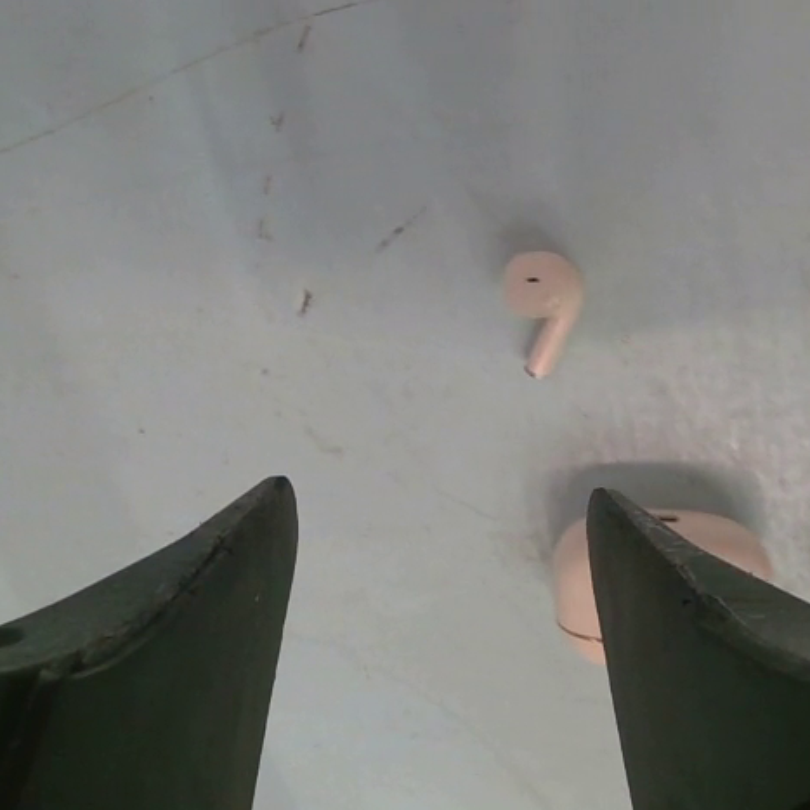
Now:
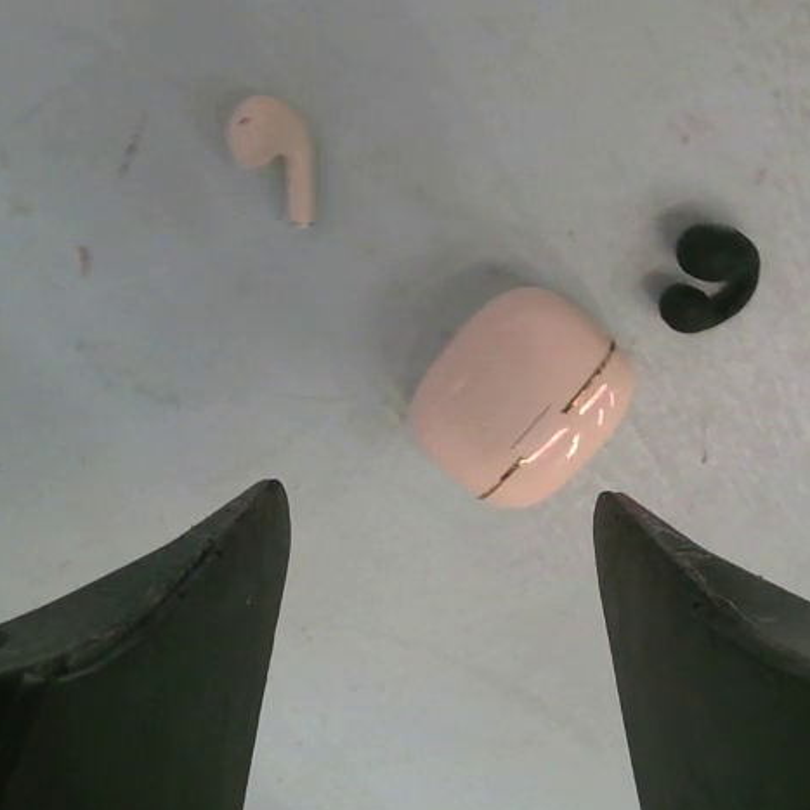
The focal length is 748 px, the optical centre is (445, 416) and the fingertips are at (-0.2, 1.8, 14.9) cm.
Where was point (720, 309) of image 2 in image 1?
out of view
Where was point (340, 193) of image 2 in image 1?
[583, 357]
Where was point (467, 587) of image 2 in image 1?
[526, 698]
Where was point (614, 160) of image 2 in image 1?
out of view
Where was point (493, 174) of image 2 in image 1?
[739, 404]
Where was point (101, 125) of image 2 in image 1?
[379, 199]
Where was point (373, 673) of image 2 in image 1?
[410, 724]
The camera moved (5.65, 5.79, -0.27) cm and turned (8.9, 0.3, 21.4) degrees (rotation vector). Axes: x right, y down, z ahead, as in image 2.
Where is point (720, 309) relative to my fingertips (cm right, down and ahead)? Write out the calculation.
Same point in image 1: out of view, so can't triangulate
Depth: about 18.0 cm
Right of the camera = (x - centre x) * depth / focal length = (720 - 445) * 18.0 / 748 = 6.6 cm
Down from the camera = (y - centre y) * depth / focal length = (309 - 416) * 18.0 / 748 = -2.6 cm
From the fingertips = (right, down, depth) - fingertips = (6.6, -2.6, 18.0) - (-0.2, 1.8, 14.9) = (6.8, -4.4, 3.1) cm
If I closed now, would that point be between the fingertips? no
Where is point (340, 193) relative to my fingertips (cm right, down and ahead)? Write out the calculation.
Same point in image 1: (583, 357)
Lens distortion: small
Without the rotation = (583, 357) rotated by (-8.9, -0.3, -21.4) degrees = (569, 425)
Parallax in y = 425 - 193 = 232 px
Pixels from centre = 425 - 416 = 9 px
Depth = (focal length * move down - pixels from centre * move ahead) / parallax = (748 * 5.79 - 9 * (-0.27)) / 232 = (4330.92 - (-2.43)) / 232 = 4333.35 / 232 = 18.7 cm
Right of the camera = (x - centre x) * depth / focal length = (340 - 445) * 18.7 / 748 = -2.6 cm
Down from the camera = (y - centre y) * depth / focal length = (193 - 416) * 18.7 / 748 = -5.6 cm
From the fingertips = (right, down, depth) - fingertips = (-2.6, -5.6, 18.7) - (-0.2, 1.8, 14.9) = (-2.4, -7.4, 3.8) cm
If I closed now, would that point be between the fingertips? no
